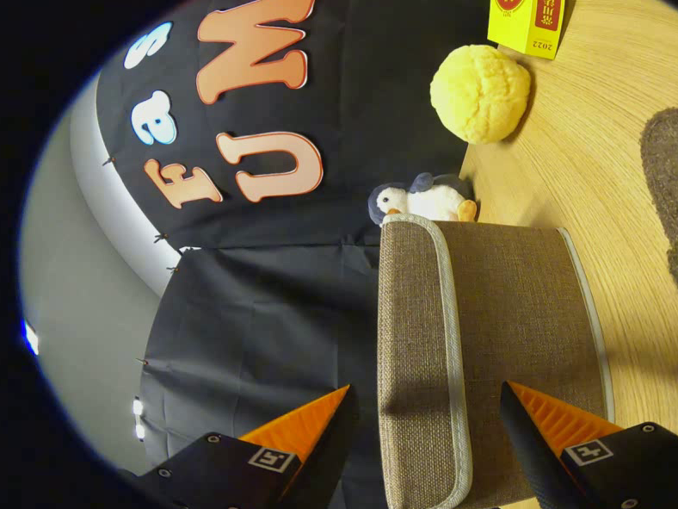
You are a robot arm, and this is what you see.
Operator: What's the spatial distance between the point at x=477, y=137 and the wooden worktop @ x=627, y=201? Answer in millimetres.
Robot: ~233 millimetres
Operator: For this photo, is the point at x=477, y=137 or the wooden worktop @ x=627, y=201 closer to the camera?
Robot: the wooden worktop @ x=627, y=201
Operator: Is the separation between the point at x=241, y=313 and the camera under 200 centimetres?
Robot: yep
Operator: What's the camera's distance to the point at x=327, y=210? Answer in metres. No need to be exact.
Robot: ~0.99 metres
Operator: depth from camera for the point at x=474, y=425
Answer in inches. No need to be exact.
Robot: ~5 inches
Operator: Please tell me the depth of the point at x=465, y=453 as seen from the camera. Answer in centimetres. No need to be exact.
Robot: ~11 centimetres
